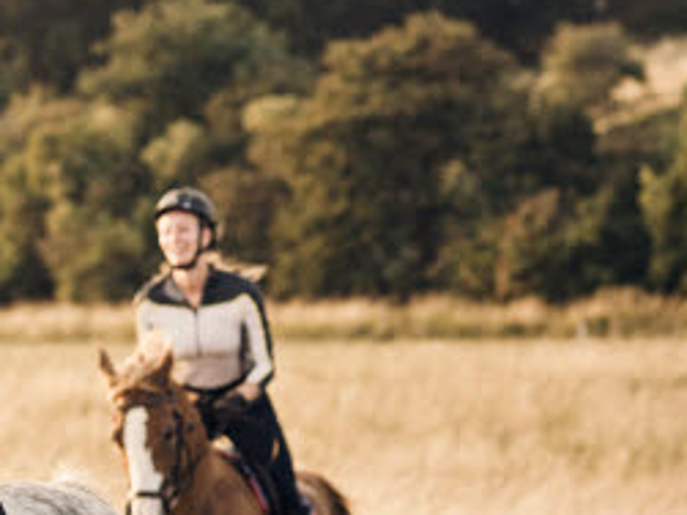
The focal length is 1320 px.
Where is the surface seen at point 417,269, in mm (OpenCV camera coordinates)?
(2209, 393, 40690)

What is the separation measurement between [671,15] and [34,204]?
37717 mm

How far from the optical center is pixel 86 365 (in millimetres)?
22216

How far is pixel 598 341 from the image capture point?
26852 millimetres

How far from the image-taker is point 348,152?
40.7 metres

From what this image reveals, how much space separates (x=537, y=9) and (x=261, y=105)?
31183mm

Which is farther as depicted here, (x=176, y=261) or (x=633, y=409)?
(x=633, y=409)

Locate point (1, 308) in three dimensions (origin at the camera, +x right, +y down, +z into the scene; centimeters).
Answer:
(-1059, 156, 4023)

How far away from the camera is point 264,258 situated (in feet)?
139

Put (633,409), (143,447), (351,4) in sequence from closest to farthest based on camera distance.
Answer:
(143,447) → (633,409) → (351,4)

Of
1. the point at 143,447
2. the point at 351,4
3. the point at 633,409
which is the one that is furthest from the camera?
the point at 351,4

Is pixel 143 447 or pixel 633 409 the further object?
pixel 633 409

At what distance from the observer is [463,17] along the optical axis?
70.3 metres

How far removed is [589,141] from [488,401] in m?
24.5

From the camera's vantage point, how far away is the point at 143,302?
6.93 m

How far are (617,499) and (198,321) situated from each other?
7.27 metres

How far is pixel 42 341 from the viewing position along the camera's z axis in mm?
29212

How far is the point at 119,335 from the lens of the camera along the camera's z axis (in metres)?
29.5

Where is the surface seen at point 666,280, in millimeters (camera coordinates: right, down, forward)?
(9002, 680, 37980)

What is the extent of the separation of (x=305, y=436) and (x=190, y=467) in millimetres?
9930

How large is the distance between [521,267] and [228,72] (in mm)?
19016

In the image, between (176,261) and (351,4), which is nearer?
(176,261)

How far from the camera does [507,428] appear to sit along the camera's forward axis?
683 inches
